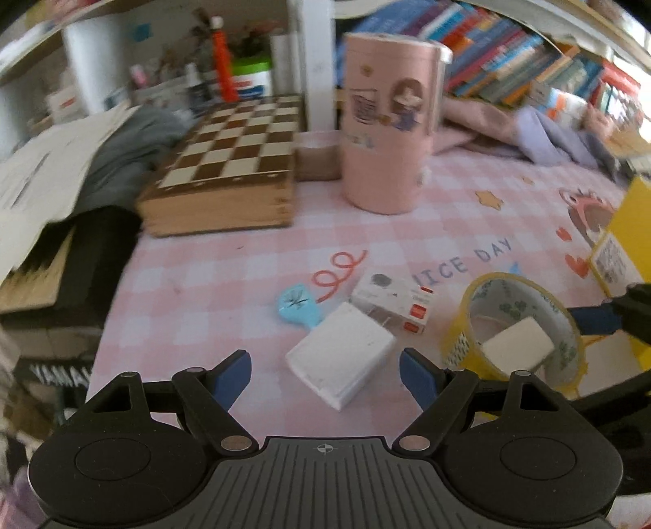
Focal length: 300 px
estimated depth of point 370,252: 253 millimetres
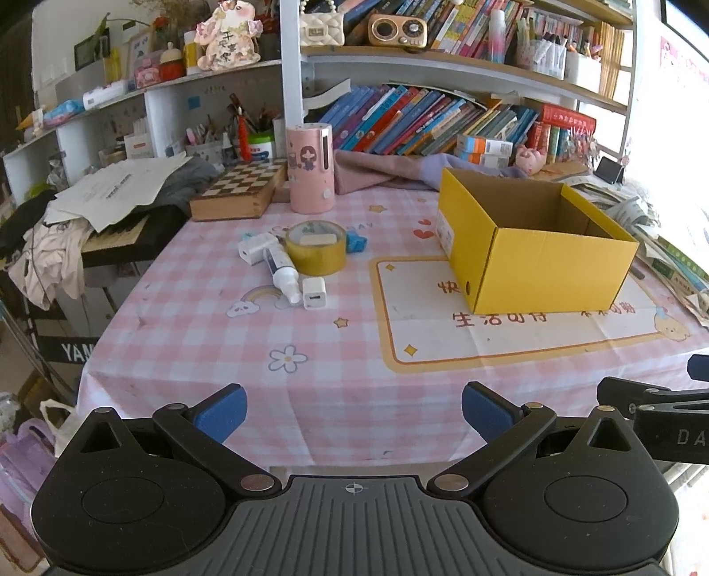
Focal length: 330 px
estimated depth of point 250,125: 814 millimetres
